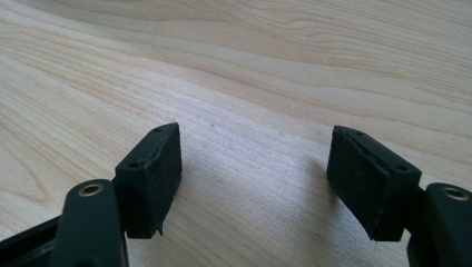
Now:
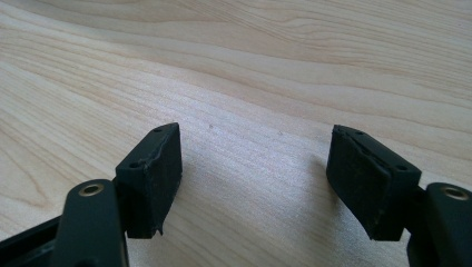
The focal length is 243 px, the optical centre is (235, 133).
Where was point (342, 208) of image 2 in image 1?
[341, 208]
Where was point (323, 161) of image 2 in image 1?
[323, 162]
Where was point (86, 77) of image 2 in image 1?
[88, 73]
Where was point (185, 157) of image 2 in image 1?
[186, 155]
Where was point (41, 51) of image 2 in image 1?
[43, 47]
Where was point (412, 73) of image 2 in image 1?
[412, 77]
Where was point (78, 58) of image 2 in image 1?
[80, 54]
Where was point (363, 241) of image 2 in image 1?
[361, 242]
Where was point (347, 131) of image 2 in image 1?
[348, 132]
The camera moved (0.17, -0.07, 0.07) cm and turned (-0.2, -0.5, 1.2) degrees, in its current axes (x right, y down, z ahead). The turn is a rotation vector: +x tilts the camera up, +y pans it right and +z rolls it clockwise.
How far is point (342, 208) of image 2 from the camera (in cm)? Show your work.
Match in image 1: (341, 208)
Lens distortion: small
Without the rotation = (341, 208) rotated by (0.2, 0.5, -1.2) degrees = (345, 205)
Disparity in x = 345 - 342 = 3 px, too small to triangulate
Depth by eye ≈ 9.8 cm
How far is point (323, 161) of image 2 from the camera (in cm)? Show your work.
Match in image 1: (323, 162)
Lens distortion: small
Without the rotation = (323, 162) rotated by (0.2, 0.5, -1.2) degrees = (326, 159)
Disparity in x = 326 - 323 = 3 px, too small to triangulate
Depth by eye ≈ 10.8 cm
